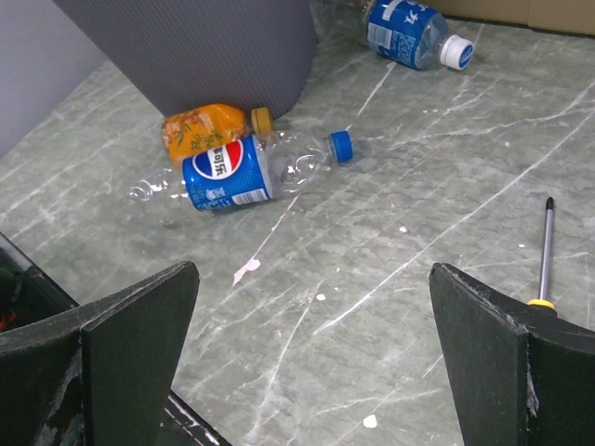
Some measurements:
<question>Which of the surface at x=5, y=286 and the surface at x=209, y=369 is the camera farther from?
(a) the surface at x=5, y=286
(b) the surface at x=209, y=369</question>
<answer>a</answer>
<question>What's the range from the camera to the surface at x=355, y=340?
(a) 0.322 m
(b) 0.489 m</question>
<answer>a</answer>
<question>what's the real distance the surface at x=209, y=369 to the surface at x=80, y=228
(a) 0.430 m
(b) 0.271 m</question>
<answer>b</answer>
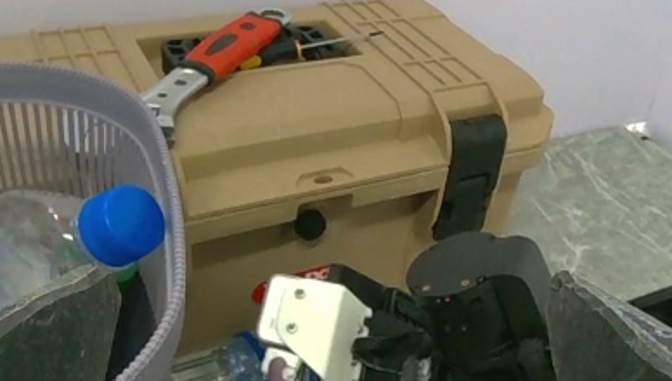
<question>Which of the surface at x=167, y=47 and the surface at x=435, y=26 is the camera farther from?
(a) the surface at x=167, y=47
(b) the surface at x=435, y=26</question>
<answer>b</answer>
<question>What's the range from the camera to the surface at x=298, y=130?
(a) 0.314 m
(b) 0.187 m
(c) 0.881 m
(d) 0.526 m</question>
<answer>d</answer>
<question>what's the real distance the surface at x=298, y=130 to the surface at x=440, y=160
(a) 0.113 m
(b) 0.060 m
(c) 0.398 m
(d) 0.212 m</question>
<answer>a</answer>
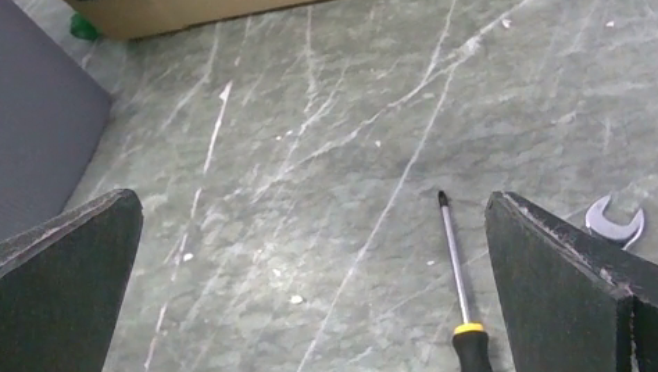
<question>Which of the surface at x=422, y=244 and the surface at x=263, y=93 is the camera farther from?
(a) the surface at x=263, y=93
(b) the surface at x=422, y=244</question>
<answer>a</answer>
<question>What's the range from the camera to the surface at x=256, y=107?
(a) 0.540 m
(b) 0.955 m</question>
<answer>a</answer>
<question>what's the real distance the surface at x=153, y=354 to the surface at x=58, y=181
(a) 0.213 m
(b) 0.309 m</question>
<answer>a</answer>
